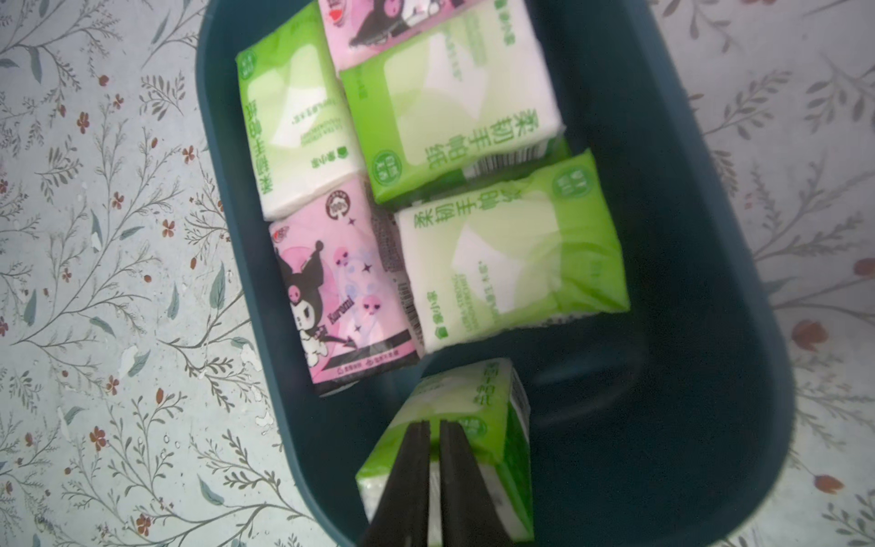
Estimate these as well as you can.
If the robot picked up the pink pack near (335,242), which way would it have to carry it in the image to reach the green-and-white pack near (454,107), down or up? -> up
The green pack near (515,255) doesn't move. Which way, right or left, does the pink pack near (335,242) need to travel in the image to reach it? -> right
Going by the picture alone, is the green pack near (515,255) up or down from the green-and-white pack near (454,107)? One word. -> down
